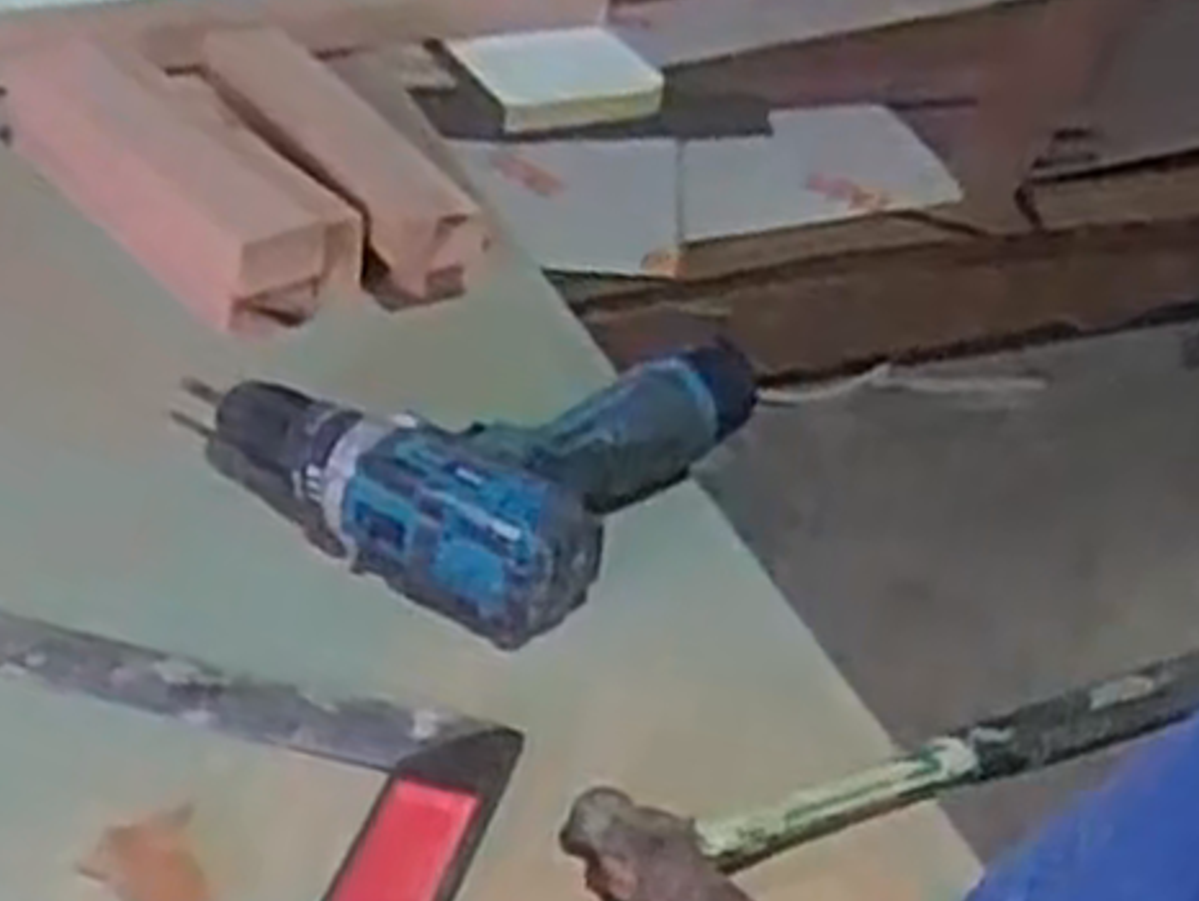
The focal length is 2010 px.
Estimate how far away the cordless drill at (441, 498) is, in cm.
91.5
